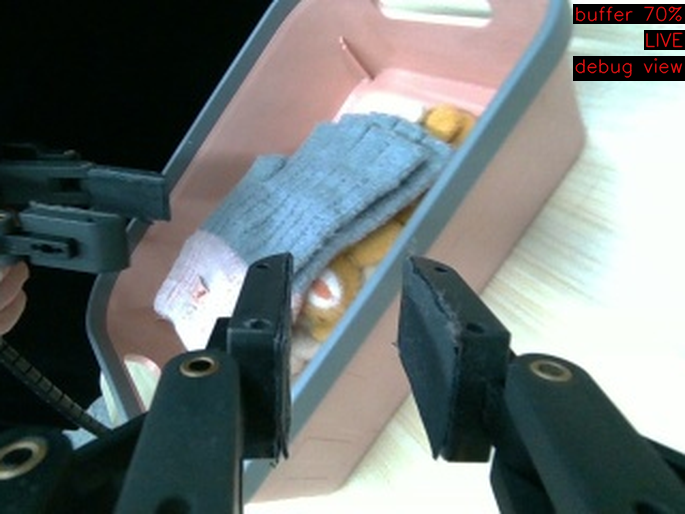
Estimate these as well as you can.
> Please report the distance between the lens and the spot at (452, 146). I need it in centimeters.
approximately 25.4 cm
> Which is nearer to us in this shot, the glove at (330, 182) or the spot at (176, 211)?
the glove at (330, 182)
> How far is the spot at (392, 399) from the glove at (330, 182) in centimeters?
approximately 11.1 cm
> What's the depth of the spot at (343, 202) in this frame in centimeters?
approximately 21.9 cm
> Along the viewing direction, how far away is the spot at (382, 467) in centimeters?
approximately 23.4 cm
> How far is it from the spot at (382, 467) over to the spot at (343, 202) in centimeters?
approximately 13.3 cm
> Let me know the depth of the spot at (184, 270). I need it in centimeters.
approximately 24.6 cm
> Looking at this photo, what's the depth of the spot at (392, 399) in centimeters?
approximately 22.8 cm
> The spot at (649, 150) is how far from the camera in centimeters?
approximately 22.0 cm
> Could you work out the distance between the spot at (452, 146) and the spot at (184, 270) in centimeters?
approximately 15.8 cm
